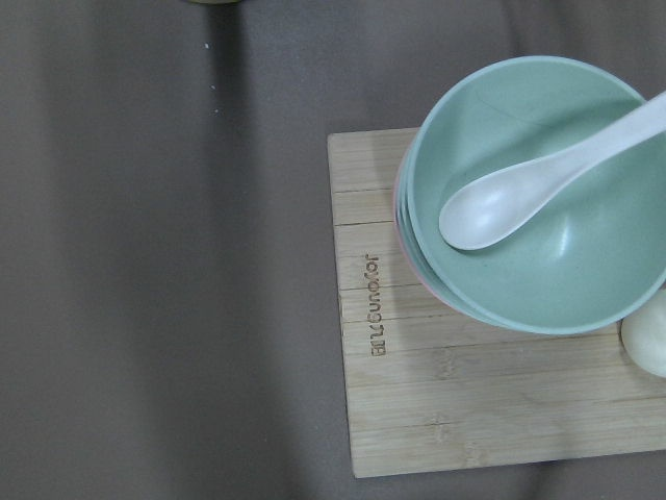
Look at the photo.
When you look at this picture and think about how far things are from the camera, which would you say is nearer, the spot at pixel column 553, row 210 or the spot at pixel column 377, row 358? Answer: the spot at pixel column 553, row 210
Judging from the image, how far is the spot at pixel column 585, row 344 from the spot at pixel column 553, row 210? No need to be exact. Answer: 116 millimetres
how far the spot at pixel column 112, row 371 from the spot at pixel column 377, row 358
No need to be exact. Answer: 187 millimetres
Checking: how far is the spot at pixel column 127, row 427 from my camera right now? No need to be exact. Answer: 342 millimetres
How far does the spot at pixel column 112, row 371 lie from the point of view of this shot? No need to be exact. Answer: 342 millimetres
